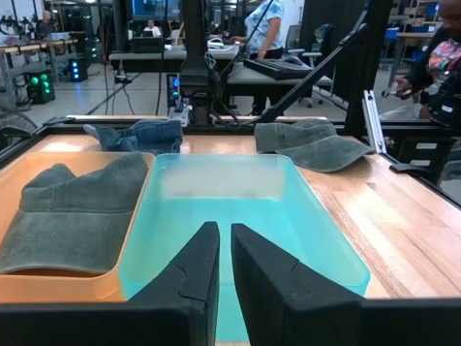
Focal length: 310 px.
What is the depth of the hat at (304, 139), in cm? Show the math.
True size ≈ 20.8 cm
Opposite edges: (257, 124), (358, 158)
Size in the image = sqrt((358 - 257)^2 + (158 - 124)^2) = 107 px
Depth = focal length * true size / size in the image = 310 * 20.8 / 107 = 60.3 cm
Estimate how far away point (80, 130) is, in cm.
78.6
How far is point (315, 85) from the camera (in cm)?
81.5
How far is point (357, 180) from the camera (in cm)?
53.2
